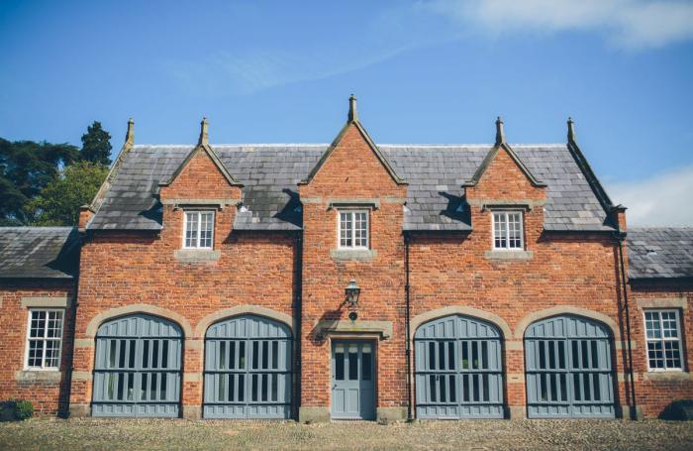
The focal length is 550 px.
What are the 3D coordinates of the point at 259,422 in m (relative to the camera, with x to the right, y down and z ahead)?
(-2.77, 6.31, 17.53)

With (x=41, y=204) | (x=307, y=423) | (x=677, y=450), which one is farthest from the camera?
(x=41, y=204)

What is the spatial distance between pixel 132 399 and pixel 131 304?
3120mm

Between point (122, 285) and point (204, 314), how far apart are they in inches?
118

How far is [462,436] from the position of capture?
607 inches

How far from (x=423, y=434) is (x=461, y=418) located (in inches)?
110

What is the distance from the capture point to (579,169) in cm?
2161

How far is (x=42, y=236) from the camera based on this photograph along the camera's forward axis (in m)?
21.1

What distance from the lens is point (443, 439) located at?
592 inches

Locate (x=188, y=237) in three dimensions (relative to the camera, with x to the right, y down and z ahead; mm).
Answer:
(-5520, 415, 19141)

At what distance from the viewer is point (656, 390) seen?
18.2m

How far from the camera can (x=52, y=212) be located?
44.3m

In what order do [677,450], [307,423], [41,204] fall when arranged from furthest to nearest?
[41,204] > [307,423] > [677,450]

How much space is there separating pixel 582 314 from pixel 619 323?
128cm

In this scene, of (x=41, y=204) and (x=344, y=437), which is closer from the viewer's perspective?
(x=344, y=437)

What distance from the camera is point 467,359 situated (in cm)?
1834

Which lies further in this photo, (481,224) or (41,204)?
(41,204)

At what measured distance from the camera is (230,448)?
1393cm

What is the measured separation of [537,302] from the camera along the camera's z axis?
18.5 m

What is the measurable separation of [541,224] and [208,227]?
1163 cm

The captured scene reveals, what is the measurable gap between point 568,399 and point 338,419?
767cm

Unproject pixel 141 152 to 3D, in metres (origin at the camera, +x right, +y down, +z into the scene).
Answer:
(-8.38, -2.99, 22.34)
